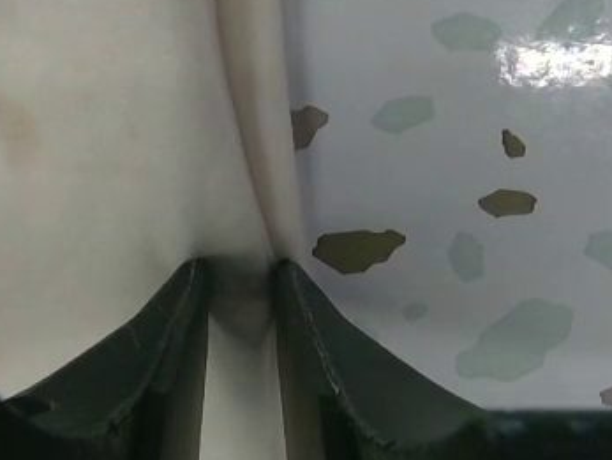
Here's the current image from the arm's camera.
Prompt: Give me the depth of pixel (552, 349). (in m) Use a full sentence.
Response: Pixel (552, 349) appears at a camera distance of 0.15 meters.

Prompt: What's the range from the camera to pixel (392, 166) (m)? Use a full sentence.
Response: The range from the camera to pixel (392, 166) is 0.14 meters.

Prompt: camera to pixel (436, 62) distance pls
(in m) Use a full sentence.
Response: Relative to the camera, pixel (436, 62) sits at a depth of 0.13 meters.

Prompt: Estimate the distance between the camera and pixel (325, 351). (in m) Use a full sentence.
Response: Pixel (325, 351) lies at roughly 0.10 meters from the camera.

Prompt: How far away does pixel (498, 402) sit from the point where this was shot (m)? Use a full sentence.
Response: Judging by eye, pixel (498, 402) is 0.16 meters from the camera.

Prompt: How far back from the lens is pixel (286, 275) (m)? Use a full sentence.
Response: The image puts pixel (286, 275) at a depth of 0.14 meters.

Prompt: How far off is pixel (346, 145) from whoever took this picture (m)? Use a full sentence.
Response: The scene depth at pixel (346, 145) is 0.14 meters.

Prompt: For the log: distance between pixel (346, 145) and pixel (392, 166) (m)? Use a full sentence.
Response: A straight line from pixel (346, 145) to pixel (392, 166) would be 0.01 meters long.

